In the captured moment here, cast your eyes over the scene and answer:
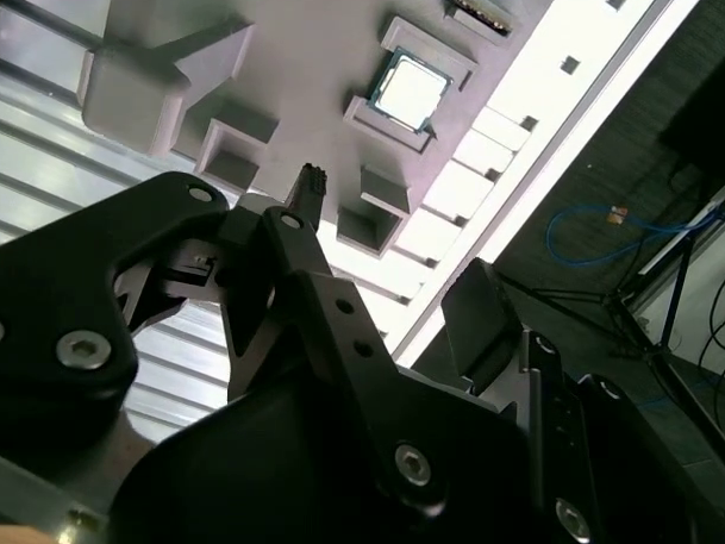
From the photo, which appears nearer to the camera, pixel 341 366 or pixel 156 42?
pixel 341 366

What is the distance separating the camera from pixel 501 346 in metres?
0.125

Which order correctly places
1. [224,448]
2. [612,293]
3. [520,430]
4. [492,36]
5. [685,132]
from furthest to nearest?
1. [612,293]
2. [685,132]
3. [492,36]
4. [520,430]
5. [224,448]

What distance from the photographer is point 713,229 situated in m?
1.145

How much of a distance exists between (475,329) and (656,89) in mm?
1245

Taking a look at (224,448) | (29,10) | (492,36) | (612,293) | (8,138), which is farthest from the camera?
(612,293)

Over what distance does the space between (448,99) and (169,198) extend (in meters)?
0.226

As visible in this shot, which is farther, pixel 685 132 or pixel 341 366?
pixel 685 132

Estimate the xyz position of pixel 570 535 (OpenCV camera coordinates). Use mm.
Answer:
(30, 37, 67)

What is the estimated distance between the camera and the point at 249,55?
273 millimetres

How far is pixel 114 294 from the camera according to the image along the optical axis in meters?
0.074

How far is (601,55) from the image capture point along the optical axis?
27.9 centimetres

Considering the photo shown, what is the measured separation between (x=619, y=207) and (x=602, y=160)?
0.156m

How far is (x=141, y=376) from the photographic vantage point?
429mm

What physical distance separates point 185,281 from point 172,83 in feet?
0.273

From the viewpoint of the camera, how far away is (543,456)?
3.14 inches

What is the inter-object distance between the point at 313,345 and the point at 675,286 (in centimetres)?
127.5

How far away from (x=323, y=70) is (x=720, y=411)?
1.809 metres

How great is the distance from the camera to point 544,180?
12.69 inches

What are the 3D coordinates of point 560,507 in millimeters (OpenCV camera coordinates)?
(30, 36, 71)

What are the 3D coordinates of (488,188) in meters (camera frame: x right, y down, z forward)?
(0.088, -0.058, 0.327)

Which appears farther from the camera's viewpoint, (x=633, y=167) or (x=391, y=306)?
(x=633, y=167)

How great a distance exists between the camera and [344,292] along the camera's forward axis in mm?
95
